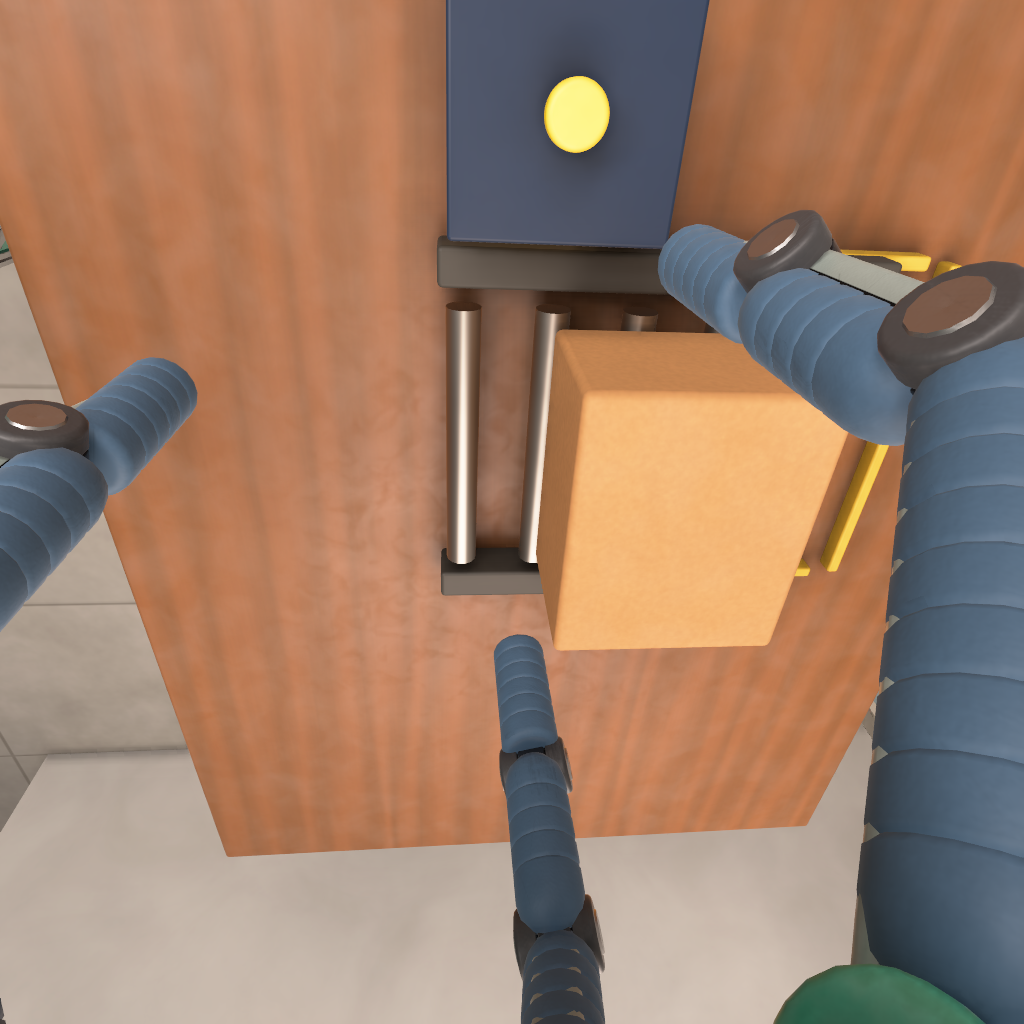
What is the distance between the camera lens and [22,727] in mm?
1874

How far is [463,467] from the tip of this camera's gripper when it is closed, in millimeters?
387

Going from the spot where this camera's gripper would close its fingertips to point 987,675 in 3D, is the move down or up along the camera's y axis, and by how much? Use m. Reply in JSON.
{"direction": "down", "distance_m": 0.026}

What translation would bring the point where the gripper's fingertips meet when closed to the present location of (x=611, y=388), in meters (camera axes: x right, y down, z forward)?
(0.074, -0.062, 0.224)

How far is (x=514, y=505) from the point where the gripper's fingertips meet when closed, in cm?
47.0

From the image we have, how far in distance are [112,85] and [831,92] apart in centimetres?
50.2

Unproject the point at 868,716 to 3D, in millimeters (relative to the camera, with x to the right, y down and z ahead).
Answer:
(549, 315, 978)

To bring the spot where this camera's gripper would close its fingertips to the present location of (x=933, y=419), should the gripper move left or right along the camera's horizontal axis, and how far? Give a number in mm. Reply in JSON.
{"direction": "right", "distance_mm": 55}

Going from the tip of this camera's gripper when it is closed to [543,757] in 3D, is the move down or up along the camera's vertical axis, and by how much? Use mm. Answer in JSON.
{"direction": "down", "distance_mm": 78}

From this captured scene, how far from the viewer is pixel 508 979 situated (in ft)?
4.958

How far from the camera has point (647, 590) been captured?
47.3cm

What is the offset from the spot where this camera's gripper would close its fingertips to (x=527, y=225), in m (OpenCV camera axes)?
(0.023, -0.168, 0.237)

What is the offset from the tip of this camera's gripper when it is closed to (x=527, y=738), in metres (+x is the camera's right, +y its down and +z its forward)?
(0.017, 0.075, 0.005)

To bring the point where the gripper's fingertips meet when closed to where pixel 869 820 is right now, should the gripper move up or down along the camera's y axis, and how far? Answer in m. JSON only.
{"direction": "down", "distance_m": 0.037}

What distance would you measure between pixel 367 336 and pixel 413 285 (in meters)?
0.058

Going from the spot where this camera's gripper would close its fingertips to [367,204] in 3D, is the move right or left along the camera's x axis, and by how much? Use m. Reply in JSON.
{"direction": "left", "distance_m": 0.095}

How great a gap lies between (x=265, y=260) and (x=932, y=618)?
536 millimetres

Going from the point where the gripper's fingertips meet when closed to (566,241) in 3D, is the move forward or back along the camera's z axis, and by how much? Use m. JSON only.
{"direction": "forward", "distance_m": 0.244}

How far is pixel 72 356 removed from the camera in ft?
1.706

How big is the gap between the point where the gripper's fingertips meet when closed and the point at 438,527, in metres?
0.481
